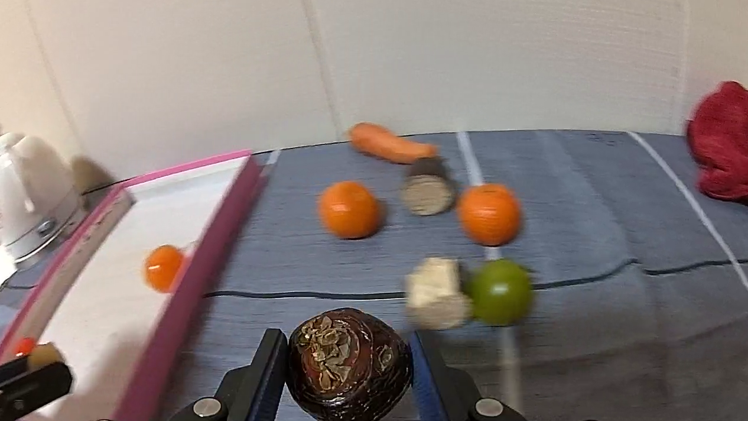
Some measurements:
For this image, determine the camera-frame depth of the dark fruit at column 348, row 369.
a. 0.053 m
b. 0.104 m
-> b
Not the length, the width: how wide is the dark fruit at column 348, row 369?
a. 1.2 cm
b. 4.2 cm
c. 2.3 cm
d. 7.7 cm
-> b
